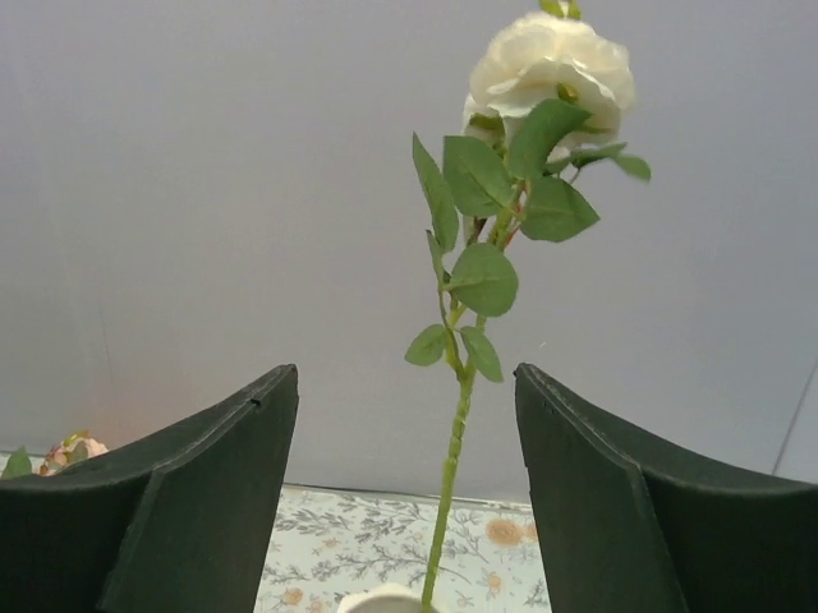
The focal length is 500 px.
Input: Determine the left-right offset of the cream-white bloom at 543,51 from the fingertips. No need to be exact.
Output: 59 millimeters to the right
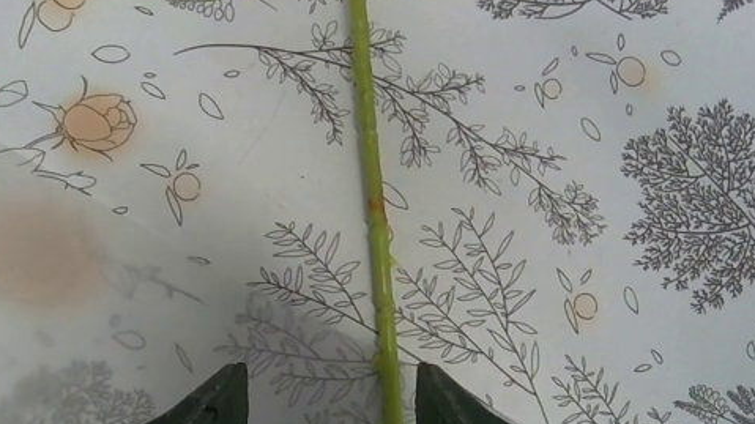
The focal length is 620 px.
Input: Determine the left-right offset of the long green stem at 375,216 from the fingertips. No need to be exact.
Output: 12 millimeters to the right
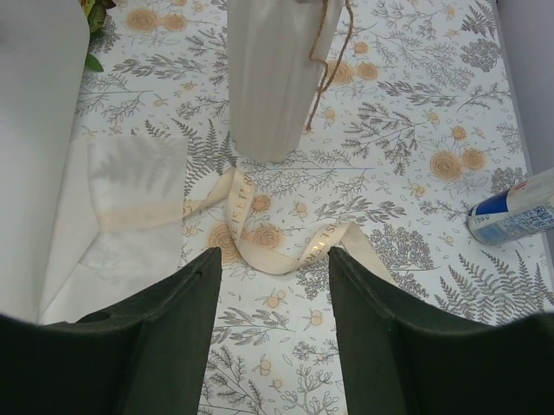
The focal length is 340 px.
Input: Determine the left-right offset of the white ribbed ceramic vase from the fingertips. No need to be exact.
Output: 2 millimeters to the left
